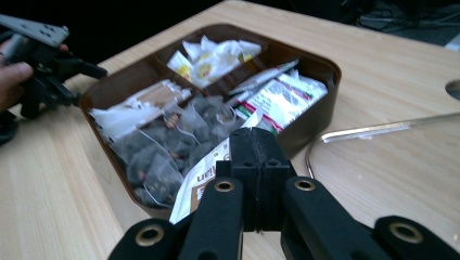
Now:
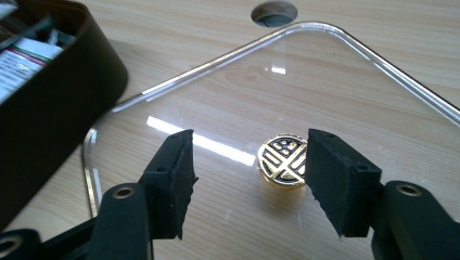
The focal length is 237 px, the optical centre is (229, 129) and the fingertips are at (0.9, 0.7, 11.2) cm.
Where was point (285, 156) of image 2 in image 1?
out of view
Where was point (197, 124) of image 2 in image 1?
[400, 167]
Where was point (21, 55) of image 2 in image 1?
[283, 84]
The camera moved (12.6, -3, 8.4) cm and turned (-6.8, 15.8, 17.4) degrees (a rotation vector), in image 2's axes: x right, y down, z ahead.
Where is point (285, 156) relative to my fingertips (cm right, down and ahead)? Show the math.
Match in image 1: out of view, so can't triangulate
Depth ≈ 14.2 cm
Right of the camera = (x − centre x) × depth / focal length = (285 − 229) × 14.2 / 237 = 3.4 cm
Down from the camera = (y − centre y) × depth / focal length = (156 − 129) × 14.2 / 237 = 1.6 cm
From the fingertips = (right, down, depth) − fingertips = (3.4, 1.6, 14.2) − (0.9, 0.7, 11.2) = (2.5, 0.9, 3.0) cm
Between the fingers? no
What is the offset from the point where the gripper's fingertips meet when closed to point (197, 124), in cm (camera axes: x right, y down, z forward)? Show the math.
Match in image 1: (400, 167)
Lens distortion: small
With the camera's turn undone = (400, 167) rotated by (6.8, -15.8, -17.4) degrees = (315, 99)
Disparity in x = 315 − 197 = 118 px
Pixels from centre = 315 − 229 = 86 px
Depth = (focal length × move right − pixels from centre × move ahead) / disparity = (237 × 12.6 − 86 × 8.4) / 118 = (2986.2 − 722.4) / 118 = 2263.8 / 118 = 19.2 cm
Right of the camera = (x − centre x) × depth / focal length = (197 − 229) × 19.2 / 237 = -2.6 cm
Down from the camera = (y − centre y) × depth / focal length = (124 − 129) × 19.2 / 237 = -0.4 cm
From the fingertips = (right, down, depth) − fingertips = (-2.6, -0.4, 19.2) − (0.9, 0.7, 11.2) = (-3.5, -1.1, 8.0) cm
Between the fingers? no
